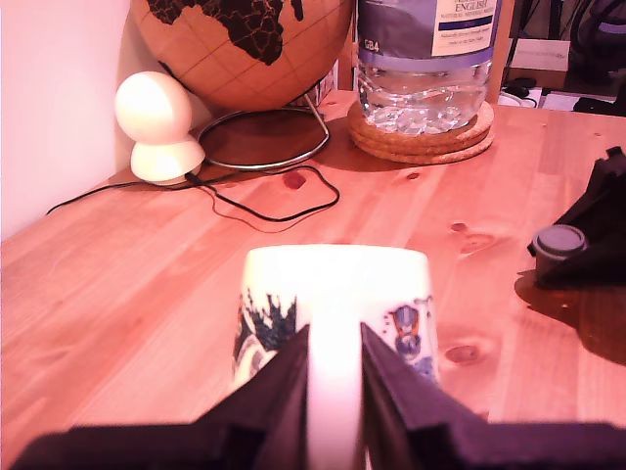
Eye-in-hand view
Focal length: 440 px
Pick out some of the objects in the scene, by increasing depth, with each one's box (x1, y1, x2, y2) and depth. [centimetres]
brown globe: [131, 0, 352, 111], 44.8 cm
clear plastic water bottle: [357, 0, 499, 135], 46.7 cm
cork coaster: [348, 103, 494, 164], 53.4 cm

